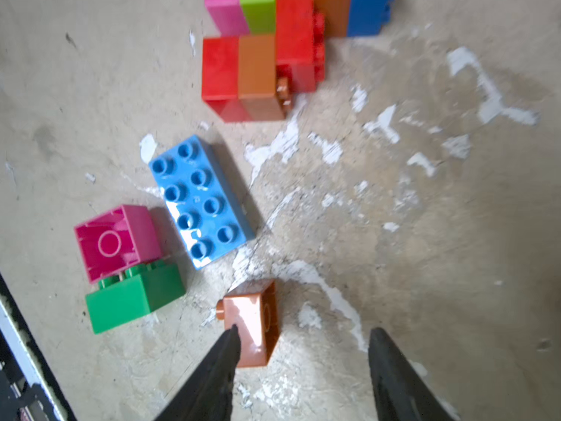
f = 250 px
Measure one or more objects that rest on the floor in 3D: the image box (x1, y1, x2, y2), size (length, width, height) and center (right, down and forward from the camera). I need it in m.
1. green toy block: [85, 260, 186, 334], [0.035, 0.023, 0.031], [-0.078, 0.041, 0.150] m
2. red toy block: [202, 37, 252, 123], [0.033, 0.018, 0.032], [-0.028, -0.066, 0.145] m

